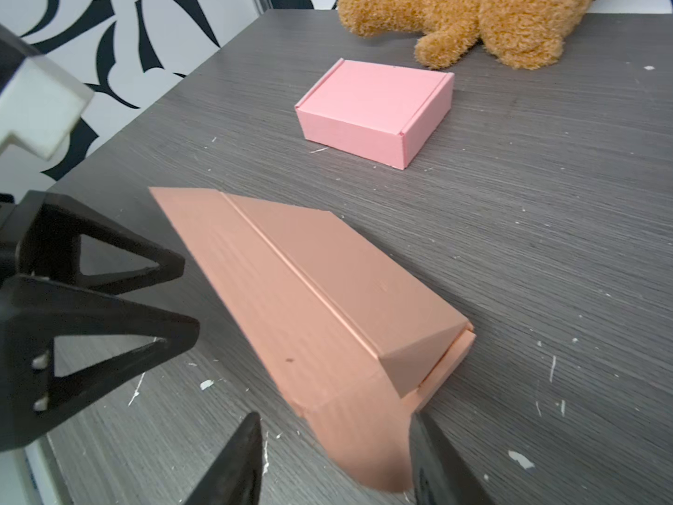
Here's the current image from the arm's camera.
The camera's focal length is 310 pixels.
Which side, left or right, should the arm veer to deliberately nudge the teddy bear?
right
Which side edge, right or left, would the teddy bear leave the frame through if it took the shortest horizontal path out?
right
